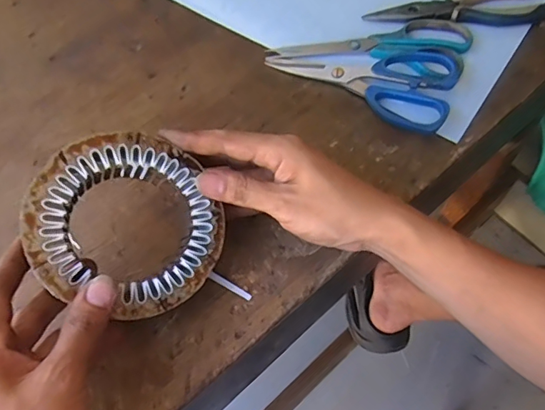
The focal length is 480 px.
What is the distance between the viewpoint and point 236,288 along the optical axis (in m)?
0.36

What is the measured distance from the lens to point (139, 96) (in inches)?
18.57

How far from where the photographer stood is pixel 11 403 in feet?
0.82

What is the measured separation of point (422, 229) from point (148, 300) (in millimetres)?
192

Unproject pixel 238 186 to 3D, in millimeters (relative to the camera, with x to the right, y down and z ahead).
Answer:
(-22, -12, 338)

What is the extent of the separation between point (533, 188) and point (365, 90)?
2.172 feet

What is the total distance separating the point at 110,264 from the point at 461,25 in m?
0.41

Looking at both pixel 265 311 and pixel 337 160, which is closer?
pixel 265 311

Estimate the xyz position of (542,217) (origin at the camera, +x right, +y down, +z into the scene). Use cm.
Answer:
(62.2, 2.9, 102.9)

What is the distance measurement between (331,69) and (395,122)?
0.08 m

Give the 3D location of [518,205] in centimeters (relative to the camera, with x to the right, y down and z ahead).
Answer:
(58.3, 0.2, 106.4)

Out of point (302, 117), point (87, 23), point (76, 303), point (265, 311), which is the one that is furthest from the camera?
point (87, 23)

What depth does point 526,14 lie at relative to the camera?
49.2cm

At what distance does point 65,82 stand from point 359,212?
322 mm

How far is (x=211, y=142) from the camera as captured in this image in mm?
340

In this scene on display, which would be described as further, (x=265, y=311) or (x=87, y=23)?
(x=87, y=23)

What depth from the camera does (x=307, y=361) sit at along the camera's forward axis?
986mm

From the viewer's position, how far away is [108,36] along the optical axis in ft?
1.68

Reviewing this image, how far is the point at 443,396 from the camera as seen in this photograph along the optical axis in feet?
3.09

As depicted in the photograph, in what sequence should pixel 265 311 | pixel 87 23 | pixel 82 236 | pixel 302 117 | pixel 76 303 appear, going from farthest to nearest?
pixel 87 23 → pixel 302 117 → pixel 82 236 → pixel 265 311 → pixel 76 303

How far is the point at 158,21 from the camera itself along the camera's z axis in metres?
0.52

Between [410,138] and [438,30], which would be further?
[438,30]

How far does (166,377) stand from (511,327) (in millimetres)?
247
